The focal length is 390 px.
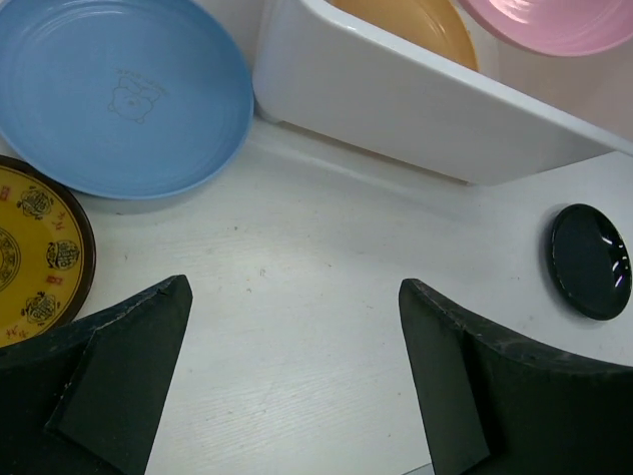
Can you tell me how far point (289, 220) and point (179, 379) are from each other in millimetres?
163

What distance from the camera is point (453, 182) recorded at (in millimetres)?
458

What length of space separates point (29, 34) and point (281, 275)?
0.917 ft

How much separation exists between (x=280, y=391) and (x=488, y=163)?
0.946 feet

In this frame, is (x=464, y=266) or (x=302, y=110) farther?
(x=464, y=266)

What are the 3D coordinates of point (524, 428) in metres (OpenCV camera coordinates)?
(0.034, 0.032, 0.065)

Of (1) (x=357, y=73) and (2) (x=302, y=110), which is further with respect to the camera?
(2) (x=302, y=110)

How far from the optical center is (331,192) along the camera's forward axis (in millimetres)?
390

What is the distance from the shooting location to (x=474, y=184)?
1.546 ft

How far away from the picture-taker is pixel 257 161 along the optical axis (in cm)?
36.5

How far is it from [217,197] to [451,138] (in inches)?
8.27

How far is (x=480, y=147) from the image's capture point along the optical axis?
1.160 feet

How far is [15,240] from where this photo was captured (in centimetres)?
27.4

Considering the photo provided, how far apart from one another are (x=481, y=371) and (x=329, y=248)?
0.297 metres

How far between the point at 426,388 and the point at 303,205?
0.272 metres

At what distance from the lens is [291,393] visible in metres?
0.332

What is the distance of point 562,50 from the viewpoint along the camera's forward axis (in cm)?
31.3

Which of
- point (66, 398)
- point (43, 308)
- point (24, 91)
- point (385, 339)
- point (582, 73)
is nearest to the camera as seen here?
point (66, 398)

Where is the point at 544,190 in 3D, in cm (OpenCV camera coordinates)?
(30.0, -6.1, 52.1)

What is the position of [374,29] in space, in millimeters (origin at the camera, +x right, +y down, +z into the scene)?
(34, -122, 231)

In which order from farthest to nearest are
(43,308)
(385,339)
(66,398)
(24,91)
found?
(385,339)
(24,91)
(43,308)
(66,398)

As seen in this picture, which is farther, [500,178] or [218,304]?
[500,178]

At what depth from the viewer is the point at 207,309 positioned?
31.9cm
